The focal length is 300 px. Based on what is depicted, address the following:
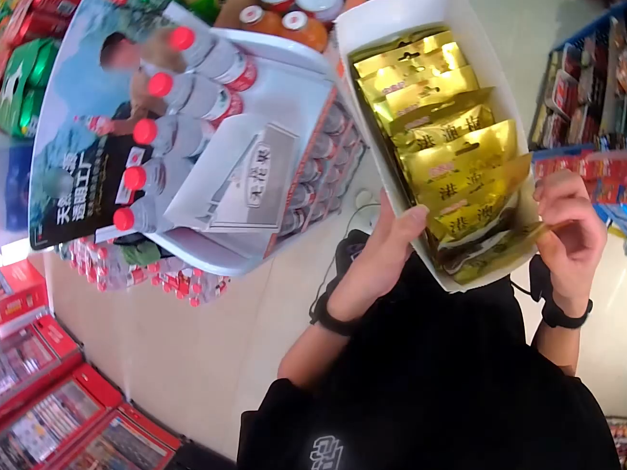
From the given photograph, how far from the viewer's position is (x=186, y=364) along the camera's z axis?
1.964 m

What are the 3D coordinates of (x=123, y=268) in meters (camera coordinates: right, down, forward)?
(-0.613, 0.101, 0.799)

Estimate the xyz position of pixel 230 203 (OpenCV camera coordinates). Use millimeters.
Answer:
(-108, -41, 369)

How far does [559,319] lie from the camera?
9.51 inches

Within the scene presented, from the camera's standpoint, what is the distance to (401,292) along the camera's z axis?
0.326m

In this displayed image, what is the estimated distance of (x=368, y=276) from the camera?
0.839ft

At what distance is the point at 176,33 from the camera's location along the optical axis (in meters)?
0.281

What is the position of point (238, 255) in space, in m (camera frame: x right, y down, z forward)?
(-0.131, 0.035, 0.504)

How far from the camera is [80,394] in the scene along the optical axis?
183.8cm

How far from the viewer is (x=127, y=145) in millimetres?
351

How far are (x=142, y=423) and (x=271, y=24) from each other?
311.8cm

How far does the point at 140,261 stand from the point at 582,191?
0.781 m

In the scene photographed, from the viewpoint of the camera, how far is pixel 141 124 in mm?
310

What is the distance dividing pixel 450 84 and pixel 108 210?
1.552ft

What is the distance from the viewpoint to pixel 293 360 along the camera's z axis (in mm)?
360
